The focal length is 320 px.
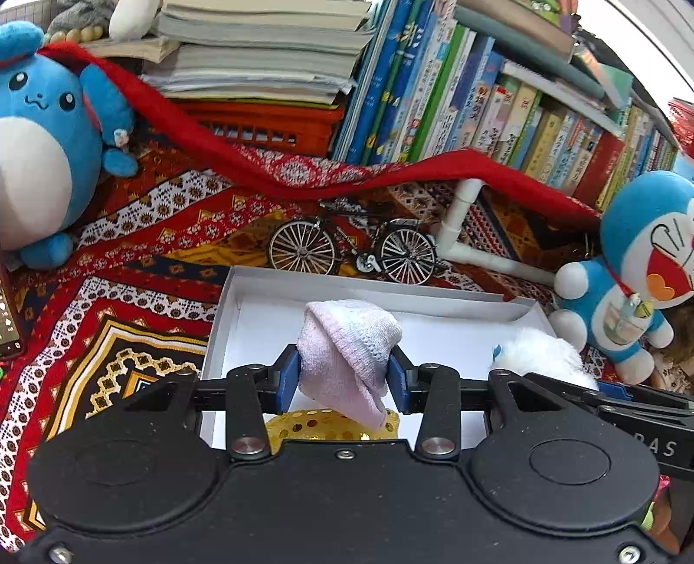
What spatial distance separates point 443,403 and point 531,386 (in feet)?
0.105

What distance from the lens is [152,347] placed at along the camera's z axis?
0.206m

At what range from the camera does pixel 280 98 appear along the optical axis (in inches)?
9.41

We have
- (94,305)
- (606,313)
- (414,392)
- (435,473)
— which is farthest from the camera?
(606,313)

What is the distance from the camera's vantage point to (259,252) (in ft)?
1.014

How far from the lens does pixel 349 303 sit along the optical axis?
6.07 inches

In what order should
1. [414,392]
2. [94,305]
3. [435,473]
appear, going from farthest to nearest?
[94,305] → [414,392] → [435,473]

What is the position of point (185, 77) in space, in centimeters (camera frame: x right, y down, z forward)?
(-14.2, -17.5, 22.5)

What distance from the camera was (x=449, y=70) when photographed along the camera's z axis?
0.895 ft

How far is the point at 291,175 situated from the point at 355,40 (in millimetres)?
136

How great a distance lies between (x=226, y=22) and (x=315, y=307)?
25.2 centimetres

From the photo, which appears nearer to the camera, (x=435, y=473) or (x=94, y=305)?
(x=435, y=473)

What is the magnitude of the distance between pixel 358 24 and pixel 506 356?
277 mm

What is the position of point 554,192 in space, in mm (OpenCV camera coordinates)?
(235, -90, 298)

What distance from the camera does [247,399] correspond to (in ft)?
0.262

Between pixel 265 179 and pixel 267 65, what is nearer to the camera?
pixel 267 65

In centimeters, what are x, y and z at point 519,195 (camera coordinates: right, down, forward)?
(18.7, -8.4, 30.3)

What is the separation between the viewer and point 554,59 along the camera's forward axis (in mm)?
249

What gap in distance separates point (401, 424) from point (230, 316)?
14.6 cm

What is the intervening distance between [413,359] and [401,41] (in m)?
0.284

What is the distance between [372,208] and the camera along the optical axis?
0.354 metres

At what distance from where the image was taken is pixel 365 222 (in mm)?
347

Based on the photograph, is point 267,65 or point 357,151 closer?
point 267,65
